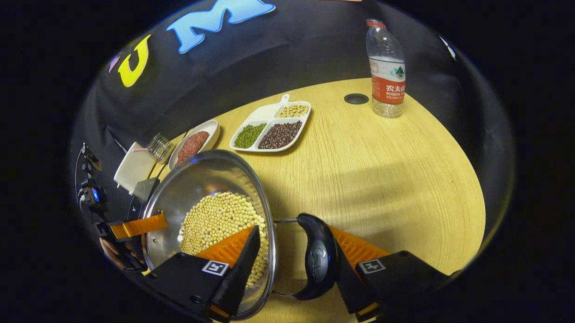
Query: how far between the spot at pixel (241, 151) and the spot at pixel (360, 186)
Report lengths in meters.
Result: ~0.23 m
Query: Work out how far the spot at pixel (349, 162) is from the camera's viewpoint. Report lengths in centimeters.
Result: Estimated at 19 cm.
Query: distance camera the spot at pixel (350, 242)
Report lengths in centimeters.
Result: I'd say 10 cm.
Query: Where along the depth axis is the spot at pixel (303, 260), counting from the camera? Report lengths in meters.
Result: It's 0.13 m away.
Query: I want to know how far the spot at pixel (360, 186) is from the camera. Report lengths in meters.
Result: 0.16 m from the camera.
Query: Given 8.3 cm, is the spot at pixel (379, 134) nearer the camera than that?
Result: No
